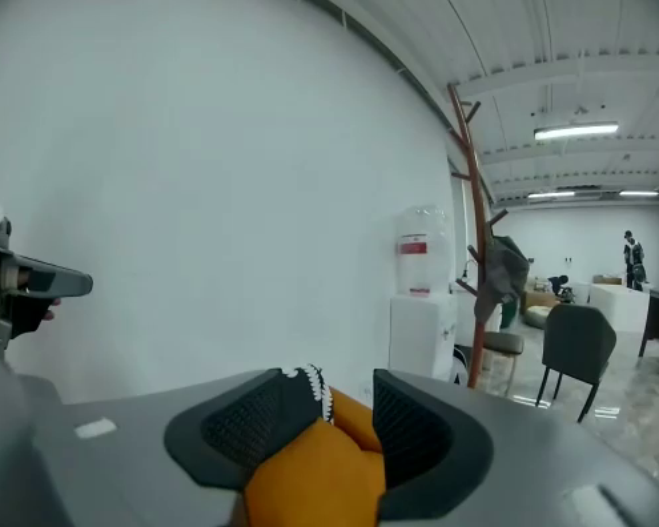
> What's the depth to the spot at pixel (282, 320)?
66.2 centimeters.
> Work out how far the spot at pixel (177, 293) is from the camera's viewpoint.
46.2 centimeters.
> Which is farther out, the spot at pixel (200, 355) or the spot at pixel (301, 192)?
The spot at pixel (301, 192).
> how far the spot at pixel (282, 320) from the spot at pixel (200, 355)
28.6 centimeters.
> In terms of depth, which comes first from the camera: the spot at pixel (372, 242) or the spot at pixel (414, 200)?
The spot at pixel (372, 242).
